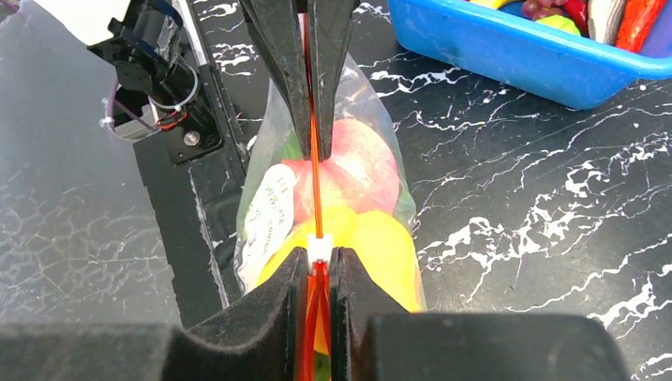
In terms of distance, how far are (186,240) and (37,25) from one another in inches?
16.95

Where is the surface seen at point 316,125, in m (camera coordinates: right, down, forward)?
(-0.009, -0.029, 0.185)

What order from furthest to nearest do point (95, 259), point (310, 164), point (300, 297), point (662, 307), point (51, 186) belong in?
point (51, 186) > point (95, 259) > point (662, 307) > point (310, 164) > point (300, 297)

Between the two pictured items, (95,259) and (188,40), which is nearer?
(95,259)

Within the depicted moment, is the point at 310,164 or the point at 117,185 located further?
the point at 117,185

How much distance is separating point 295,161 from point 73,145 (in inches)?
18.39

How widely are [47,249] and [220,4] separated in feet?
1.281

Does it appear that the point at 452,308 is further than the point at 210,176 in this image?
No

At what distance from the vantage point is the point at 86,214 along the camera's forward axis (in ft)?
1.650

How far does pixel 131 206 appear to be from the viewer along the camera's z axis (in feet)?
1.626

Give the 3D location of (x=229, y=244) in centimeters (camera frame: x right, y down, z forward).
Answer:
(-12.1, 6.2, 46.2)

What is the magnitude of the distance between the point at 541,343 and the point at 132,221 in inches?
20.76

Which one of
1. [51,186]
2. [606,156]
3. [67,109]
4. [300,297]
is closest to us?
[300,297]

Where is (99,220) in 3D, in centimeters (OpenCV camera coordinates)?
(-28.9, 3.6, 49.7)

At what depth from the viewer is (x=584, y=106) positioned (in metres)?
0.438

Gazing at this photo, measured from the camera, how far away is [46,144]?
54.6 cm

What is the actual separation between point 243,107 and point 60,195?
0.258 meters

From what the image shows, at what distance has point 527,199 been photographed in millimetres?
431

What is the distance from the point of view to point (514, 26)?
0.355m

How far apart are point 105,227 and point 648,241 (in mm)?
604

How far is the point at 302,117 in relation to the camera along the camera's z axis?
0.600 feet

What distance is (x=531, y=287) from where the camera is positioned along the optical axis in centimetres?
40.3

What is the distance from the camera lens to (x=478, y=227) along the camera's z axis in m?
0.429
